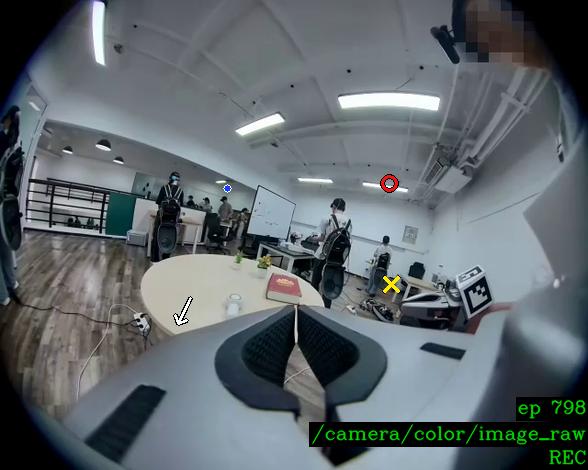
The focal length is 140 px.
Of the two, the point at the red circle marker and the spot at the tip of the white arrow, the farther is the point at the red circle marker.
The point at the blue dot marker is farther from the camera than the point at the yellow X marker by 1.82 m.
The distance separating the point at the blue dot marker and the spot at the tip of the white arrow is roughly 6.40 m.
